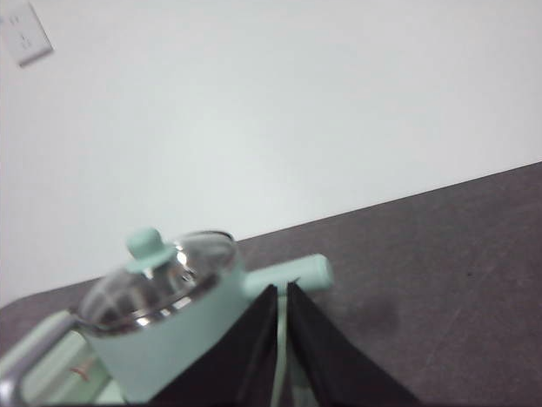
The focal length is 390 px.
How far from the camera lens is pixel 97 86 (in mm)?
814

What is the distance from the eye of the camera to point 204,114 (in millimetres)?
790

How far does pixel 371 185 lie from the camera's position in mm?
763

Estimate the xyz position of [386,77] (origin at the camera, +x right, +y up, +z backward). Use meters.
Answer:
(0.206, 0.225, -0.696)

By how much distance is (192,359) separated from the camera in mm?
335

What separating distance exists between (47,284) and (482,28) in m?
1.114

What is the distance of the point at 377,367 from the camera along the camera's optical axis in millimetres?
75

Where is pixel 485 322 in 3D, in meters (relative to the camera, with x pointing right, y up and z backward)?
(0.210, -0.116, -0.383)

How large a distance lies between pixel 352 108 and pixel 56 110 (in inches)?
24.43

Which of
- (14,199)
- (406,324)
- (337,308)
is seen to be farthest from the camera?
(14,199)

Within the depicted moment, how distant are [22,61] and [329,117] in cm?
64.5

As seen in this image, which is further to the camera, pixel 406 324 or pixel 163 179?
pixel 163 179

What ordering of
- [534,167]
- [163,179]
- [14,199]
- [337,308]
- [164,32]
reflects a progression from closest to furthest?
[337,308]
[534,167]
[164,32]
[163,179]
[14,199]

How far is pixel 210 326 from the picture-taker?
0.339 meters

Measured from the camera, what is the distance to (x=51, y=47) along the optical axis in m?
0.807

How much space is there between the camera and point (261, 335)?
89 mm

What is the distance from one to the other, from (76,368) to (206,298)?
0.573 ft

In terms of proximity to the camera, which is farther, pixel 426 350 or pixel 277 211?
pixel 277 211

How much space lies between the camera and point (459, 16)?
25.19 inches

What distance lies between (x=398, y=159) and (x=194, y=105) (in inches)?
16.27

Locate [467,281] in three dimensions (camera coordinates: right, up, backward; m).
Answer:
(0.227, -0.090, -0.450)

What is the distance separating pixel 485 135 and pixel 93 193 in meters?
0.818

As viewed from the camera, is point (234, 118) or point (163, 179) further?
point (163, 179)
